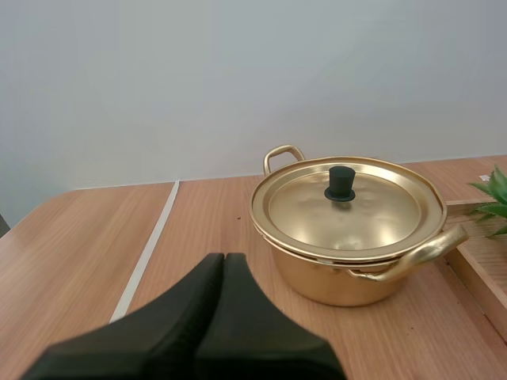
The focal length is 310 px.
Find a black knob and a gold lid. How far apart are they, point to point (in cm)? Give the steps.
Black knob: pixel (341, 191), depth ≈ 27.0 cm
Gold lid: pixel (397, 210), depth ≈ 26.1 cm
Offset across the image ≈ 4.8 cm
Depth offset = 27.0 − 26.1 = 0.9 cm
Distance = √(offset across the image² + depth offset²) = √(4.8² + 0.9²) = 4.9 cm
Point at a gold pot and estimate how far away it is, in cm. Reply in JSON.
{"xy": [349, 223], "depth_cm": 25.0}
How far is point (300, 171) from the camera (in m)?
0.337
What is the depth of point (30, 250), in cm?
37.9
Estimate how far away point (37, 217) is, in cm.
44.6
